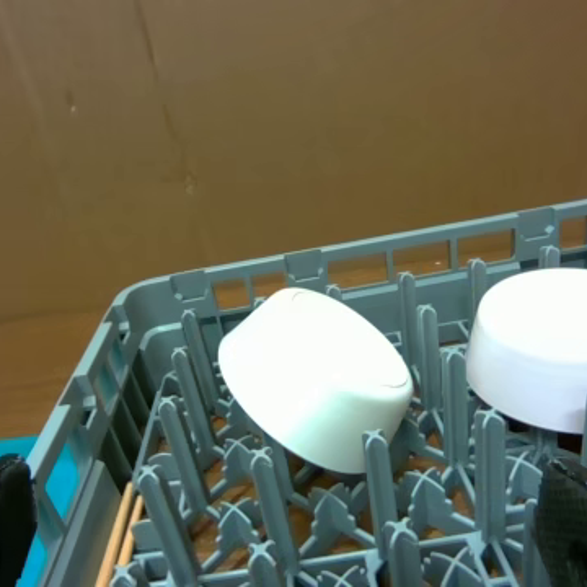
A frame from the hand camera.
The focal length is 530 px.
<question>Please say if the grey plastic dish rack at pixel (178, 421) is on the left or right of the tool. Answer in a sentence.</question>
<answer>The side of the gripper that the grey plastic dish rack at pixel (178, 421) is on is the left.</answer>
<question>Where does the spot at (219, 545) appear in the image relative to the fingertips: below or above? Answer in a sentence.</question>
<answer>In the image, the spot at (219, 545) is below the fingertips.</answer>
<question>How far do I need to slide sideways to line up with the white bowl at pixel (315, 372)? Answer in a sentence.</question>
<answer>The lateral shift required before the jaws line up with the white bowl at pixel (315, 372) is 1.5 centimeters to the right.</answer>
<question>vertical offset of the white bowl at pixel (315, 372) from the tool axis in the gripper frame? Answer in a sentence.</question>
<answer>The up/down offset of the white bowl at pixel (315, 372) from the tool axis, in the gripper frame, is 7.8 centimeters down.</answer>
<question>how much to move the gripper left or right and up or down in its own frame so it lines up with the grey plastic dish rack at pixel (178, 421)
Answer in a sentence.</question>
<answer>To line the gripper up with the grey plastic dish rack at pixel (178, 421) in its own frame, it should move 5.8 centimeters to the left and 11.4 centimeters down.</answer>
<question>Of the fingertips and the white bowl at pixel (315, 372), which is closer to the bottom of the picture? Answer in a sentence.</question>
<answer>The fingertips are closer to the bottom edge than the white bowl at pixel (315, 372).</answer>
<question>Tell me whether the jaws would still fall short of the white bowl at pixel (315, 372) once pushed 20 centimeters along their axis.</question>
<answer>No.</answer>
